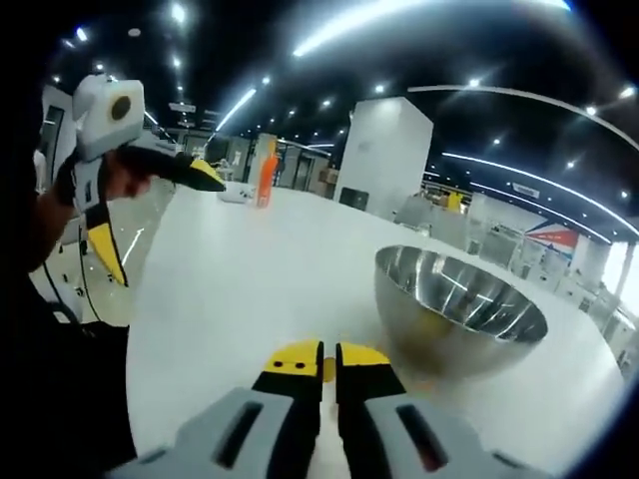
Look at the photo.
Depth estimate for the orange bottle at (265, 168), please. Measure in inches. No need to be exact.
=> About 28 in
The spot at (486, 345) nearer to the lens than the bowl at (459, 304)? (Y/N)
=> Y
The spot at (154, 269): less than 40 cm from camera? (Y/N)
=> Y
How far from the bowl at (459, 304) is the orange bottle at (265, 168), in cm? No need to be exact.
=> About 72 cm
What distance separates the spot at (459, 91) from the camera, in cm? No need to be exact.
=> About 208 cm
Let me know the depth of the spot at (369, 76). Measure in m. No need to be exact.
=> About 2.54 m
